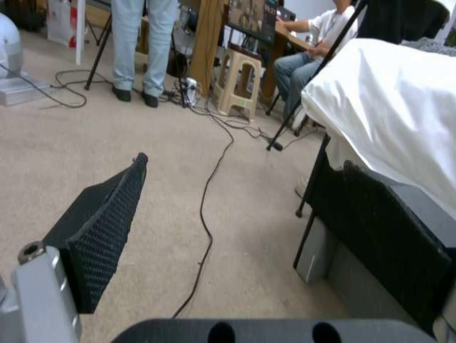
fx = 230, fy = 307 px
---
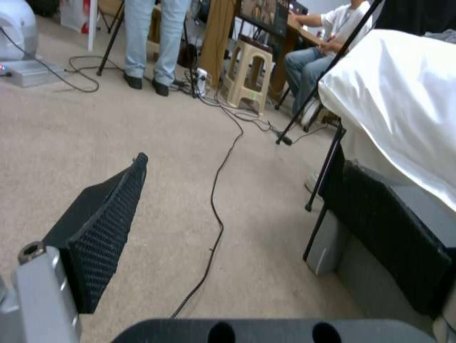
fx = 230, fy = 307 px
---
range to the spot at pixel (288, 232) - 90 cm
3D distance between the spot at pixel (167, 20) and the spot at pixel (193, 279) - 133 cm
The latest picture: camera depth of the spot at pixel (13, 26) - 108 cm
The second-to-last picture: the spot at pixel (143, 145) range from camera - 115 cm
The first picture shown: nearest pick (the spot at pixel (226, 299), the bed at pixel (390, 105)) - The bed at pixel (390, 105)
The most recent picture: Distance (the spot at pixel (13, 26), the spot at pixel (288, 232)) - 142 cm
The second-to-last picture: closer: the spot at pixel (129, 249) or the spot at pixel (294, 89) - The spot at pixel (129, 249)
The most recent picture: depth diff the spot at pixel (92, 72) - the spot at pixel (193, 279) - 91 cm
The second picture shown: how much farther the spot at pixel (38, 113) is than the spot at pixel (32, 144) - 16 cm
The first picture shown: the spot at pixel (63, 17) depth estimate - 209 cm
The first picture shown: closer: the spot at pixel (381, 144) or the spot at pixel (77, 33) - The spot at pixel (381, 144)
